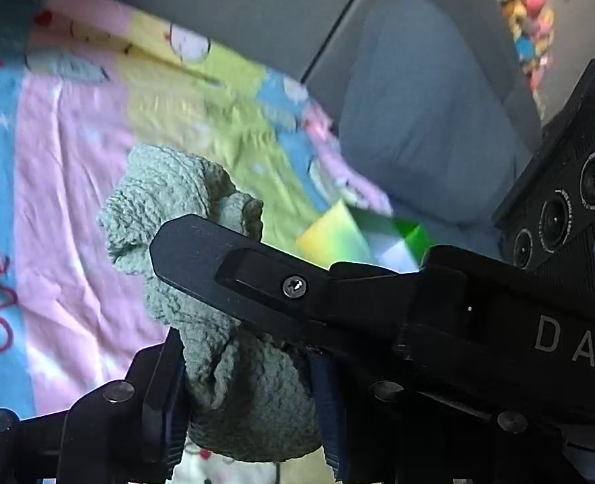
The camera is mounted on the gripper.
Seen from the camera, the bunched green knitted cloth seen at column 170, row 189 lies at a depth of 113 mm.
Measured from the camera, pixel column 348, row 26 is 692 mm away.
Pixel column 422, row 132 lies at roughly 675 mm from the camera.
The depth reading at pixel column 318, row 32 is 674 mm.
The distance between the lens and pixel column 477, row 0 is 745 mm.
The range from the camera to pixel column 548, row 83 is 1629 mm.
